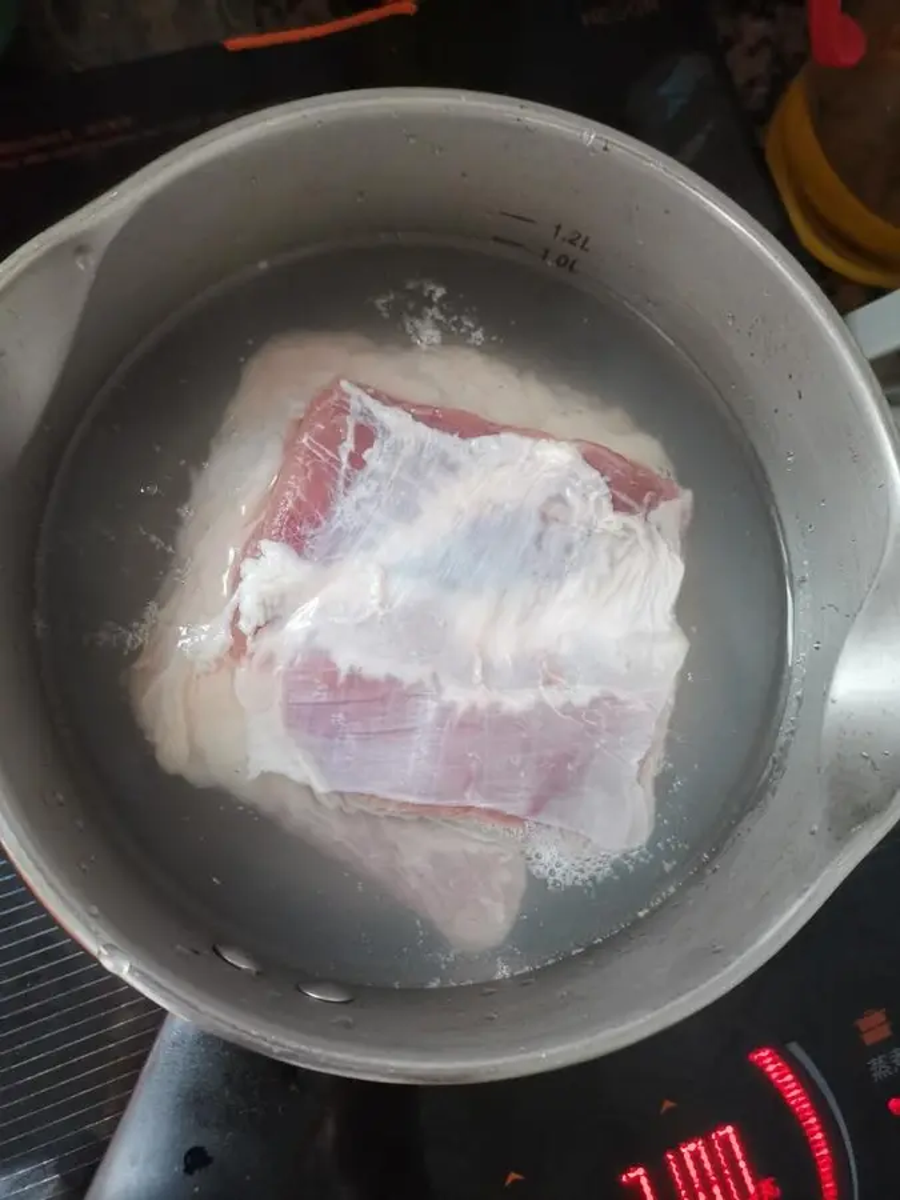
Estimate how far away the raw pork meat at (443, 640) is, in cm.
21.6
